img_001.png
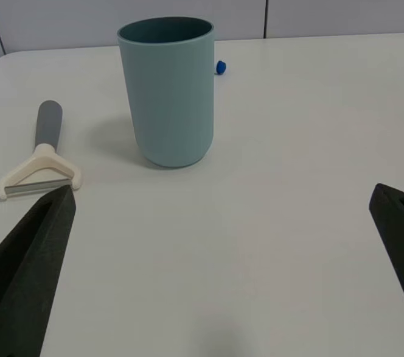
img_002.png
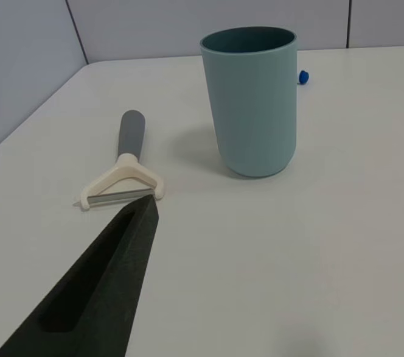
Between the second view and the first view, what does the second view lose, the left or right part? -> right
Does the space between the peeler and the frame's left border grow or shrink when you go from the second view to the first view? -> shrink
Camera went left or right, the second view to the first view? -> right
